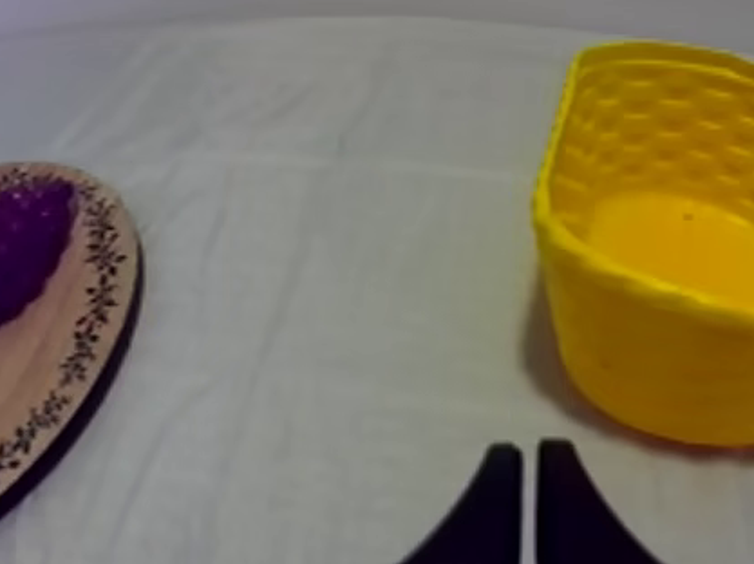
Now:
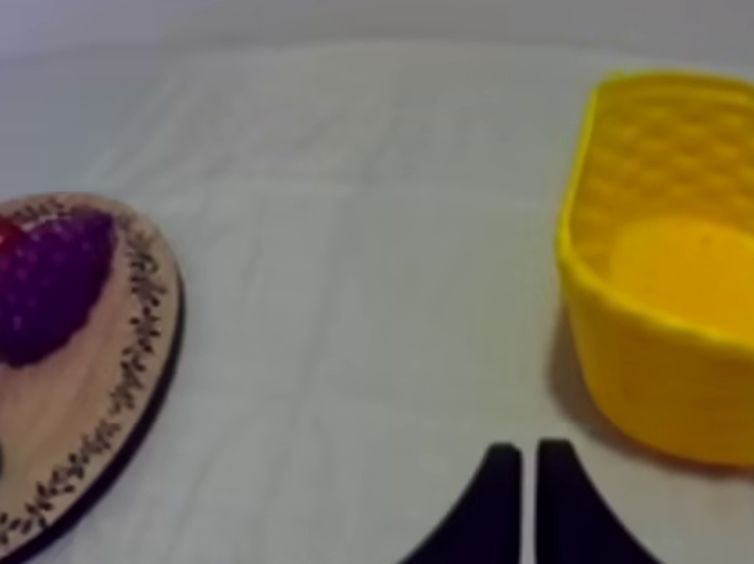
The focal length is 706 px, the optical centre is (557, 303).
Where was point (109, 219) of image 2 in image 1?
[70, 187]
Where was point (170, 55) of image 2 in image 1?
[143, 29]
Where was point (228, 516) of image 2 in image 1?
[180, 494]
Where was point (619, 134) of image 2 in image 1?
[599, 105]
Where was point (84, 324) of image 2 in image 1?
[39, 295]
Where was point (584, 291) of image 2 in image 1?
[563, 254]
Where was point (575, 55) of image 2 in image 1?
[556, 34]
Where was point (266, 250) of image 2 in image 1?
[231, 220]
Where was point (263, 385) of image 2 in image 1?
[221, 358]
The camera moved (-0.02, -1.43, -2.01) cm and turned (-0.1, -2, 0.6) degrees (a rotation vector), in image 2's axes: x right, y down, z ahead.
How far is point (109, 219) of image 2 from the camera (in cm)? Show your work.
Match in image 1: (70, 187)
Lens distortion: too large to triangulate
Estimated depth ~ 37.1 cm
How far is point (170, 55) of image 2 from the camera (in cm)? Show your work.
Match in image 1: (143, 29)
Lens distortion: too large to triangulate
Estimated depth ~ 57.4 cm
